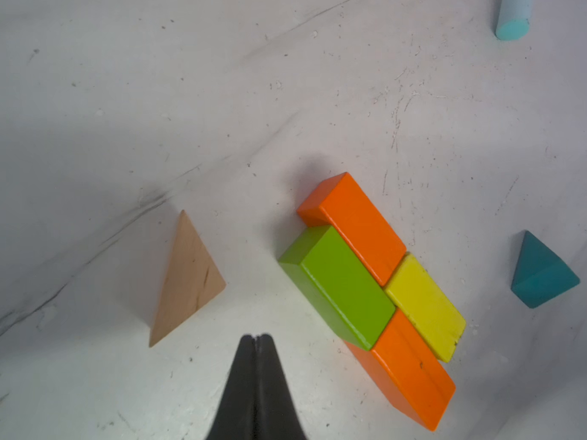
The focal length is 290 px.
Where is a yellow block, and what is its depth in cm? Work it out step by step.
Location: (412, 289)
Opposite edges: (396, 269), (456, 345)
Span in the image = √((456 − 396)² + (345 − 269)²) = 97 px
Real span ≈ 6.0 cm
Depth = focal length × real span ÷ span in the image = 290 × 6.0 ÷ 97 = 17.9 cm
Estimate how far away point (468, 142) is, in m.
0.257
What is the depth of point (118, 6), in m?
0.171
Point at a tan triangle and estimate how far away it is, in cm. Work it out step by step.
Location: (193, 284)
Opposite edges: (165, 278), (220, 292)
Span in the image = √((220 − 165)² + (292 − 278)²) = 57 px
Real span ≈ 2.6 cm
Depth = focal length × real span ÷ span in the image = 290 × 2.6 ÷ 57 = 13.2 cm
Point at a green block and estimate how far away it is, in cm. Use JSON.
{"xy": [321, 264], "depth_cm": 15.5}
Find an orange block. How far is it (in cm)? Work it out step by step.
Location: (400, 364)
Opposite edges: (380, 335), (441, 417)
Span in the image = √((441 − 380)² + (417 − 335)²) = 102 px
Real span ≈ 5.9 cm
Depth = focal length × real span ÷ span in the image = 290 × 5.9 ÷ 102 = 16.8 cm
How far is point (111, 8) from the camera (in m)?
0.169
